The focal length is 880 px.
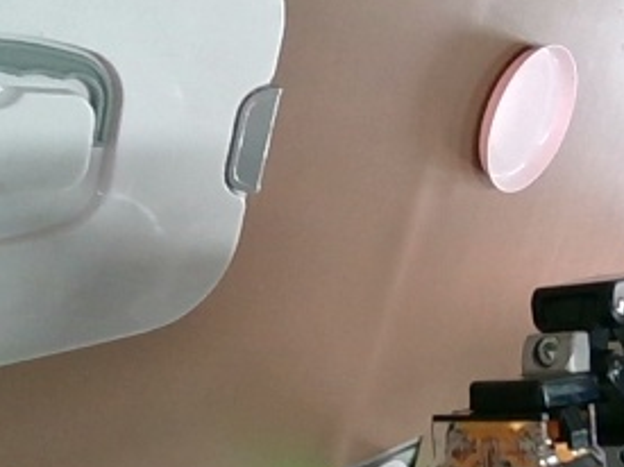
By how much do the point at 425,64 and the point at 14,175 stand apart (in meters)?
0.536

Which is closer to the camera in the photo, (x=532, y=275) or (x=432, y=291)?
(x=432, y=291)

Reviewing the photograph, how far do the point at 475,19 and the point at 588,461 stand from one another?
2.364 feet

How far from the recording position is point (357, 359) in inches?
39.58

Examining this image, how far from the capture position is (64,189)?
0.444 m

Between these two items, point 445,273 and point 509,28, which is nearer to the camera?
point 509,28

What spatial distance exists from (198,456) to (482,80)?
49.4 cm

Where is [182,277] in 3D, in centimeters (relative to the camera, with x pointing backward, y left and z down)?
(-52.2, 7.2, 2.6)

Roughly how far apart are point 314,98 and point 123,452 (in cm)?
34.9

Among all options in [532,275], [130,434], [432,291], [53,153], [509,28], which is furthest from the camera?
[532,275]

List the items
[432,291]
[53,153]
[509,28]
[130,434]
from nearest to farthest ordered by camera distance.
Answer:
[53,153]
[130,434]
[509,28]
[432,291]

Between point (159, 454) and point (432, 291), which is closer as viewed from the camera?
point (159, 454)

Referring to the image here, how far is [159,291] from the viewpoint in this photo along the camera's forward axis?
515 mm

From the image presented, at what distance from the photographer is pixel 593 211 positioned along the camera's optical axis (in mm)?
1344

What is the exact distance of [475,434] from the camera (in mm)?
264

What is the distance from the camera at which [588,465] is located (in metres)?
0.254

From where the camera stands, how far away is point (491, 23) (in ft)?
3.060

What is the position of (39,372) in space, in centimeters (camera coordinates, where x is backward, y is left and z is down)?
(-68.8, 19.9, 10.5)

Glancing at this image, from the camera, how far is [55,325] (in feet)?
1.568

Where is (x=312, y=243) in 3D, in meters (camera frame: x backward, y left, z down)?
(-0.860, -0.003, 0.010)

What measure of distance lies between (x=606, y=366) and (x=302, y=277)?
1.981ft

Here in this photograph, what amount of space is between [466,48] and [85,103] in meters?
0.568

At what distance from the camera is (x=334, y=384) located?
0.991 meters
